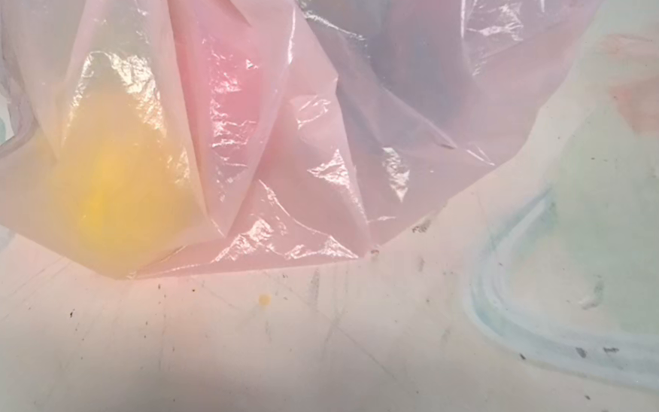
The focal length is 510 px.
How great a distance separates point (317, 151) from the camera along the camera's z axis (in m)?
0.205

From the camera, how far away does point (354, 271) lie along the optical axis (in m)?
0.225

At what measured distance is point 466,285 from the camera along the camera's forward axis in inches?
8.83

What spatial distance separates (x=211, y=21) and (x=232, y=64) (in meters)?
0.017

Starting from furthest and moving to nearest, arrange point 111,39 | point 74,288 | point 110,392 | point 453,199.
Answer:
1. point 453,199
2. point 74,288
3. point 110,392
4. point 111,39

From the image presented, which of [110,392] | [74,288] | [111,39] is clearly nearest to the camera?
[111,39]

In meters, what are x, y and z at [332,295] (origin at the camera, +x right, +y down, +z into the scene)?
(-0.002, 0.034, 0.218)

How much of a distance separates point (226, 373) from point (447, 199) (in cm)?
11.7

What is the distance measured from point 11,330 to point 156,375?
2.80 inches

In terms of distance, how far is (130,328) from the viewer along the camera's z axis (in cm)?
20.3

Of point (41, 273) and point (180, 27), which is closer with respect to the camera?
point (180, 27)

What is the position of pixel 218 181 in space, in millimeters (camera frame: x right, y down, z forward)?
(-44, -8, 192)

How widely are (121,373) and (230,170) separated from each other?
0.086m

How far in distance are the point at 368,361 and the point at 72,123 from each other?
13.8 cm

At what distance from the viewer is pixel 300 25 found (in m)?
0.186

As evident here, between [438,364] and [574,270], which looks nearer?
[438,364]

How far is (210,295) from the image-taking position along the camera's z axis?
0.215 m

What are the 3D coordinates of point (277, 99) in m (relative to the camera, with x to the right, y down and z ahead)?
(-0.021, -0.037, 0.190)

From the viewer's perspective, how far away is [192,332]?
204mm

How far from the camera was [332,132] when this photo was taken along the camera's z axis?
8.03 inches

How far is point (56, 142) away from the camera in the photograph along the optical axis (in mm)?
176

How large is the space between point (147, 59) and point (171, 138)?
29 millimetres

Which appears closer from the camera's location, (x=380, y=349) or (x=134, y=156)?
(x=134, y=156)
